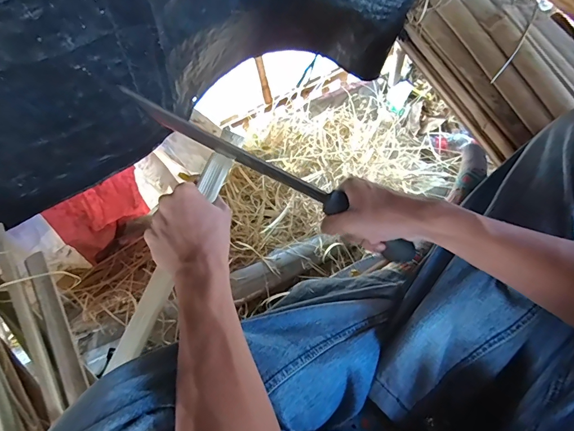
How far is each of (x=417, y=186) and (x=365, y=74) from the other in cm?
47.4

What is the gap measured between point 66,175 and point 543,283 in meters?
0.690

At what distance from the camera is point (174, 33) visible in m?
0.508

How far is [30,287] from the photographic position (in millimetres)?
543

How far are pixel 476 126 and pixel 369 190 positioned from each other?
286 mm

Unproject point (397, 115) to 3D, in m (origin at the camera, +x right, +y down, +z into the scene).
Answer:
(0.379, -0.343, 1.262)

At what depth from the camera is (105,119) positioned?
0.554 meters

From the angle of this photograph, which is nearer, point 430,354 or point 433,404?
point 430,354

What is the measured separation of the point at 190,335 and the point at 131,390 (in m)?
0.064

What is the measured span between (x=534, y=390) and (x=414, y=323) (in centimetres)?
13.2

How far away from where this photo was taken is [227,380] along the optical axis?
0.972ft

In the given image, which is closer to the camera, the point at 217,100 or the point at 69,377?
the point at 69,377

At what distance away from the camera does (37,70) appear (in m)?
0.434

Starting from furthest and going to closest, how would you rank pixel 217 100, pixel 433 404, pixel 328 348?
1. pixel 217 100
2. pixel 433 404
3. pixel 328 348

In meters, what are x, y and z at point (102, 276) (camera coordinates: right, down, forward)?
(-0.506, 0.167, 1.008)

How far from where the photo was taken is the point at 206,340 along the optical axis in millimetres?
321

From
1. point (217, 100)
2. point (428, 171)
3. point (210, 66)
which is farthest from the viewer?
point (217, 100)

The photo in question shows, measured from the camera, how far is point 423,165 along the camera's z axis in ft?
3.696

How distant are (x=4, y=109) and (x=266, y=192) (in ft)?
2.199

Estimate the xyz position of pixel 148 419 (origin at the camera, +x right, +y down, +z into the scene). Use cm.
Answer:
(-11.0, 16.2, 29.2)

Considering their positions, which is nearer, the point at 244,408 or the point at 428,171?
the point at 244,408

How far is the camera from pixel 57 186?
0.639 m

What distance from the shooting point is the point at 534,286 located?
0.340 metres
